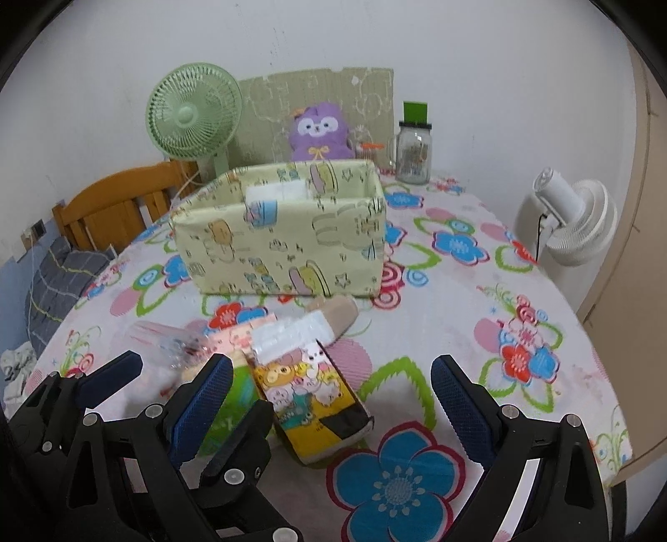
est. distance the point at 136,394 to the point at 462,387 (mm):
245
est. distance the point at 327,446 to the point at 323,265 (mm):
146
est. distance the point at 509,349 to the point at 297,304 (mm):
203
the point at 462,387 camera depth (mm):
83
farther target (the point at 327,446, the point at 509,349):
point at 509,349
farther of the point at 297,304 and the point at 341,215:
point at 297,304
